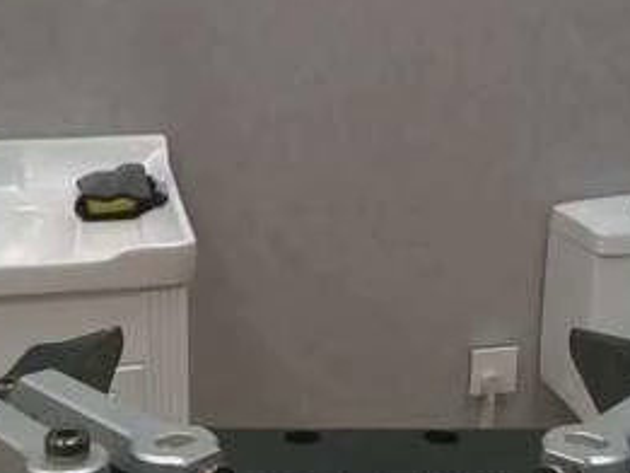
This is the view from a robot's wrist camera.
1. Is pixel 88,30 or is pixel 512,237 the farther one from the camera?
pixel 512,237
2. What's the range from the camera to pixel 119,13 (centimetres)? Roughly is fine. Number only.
141
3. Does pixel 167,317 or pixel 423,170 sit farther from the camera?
pixel 423,170
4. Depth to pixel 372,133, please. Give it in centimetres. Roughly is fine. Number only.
157
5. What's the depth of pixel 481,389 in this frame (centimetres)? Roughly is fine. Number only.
174
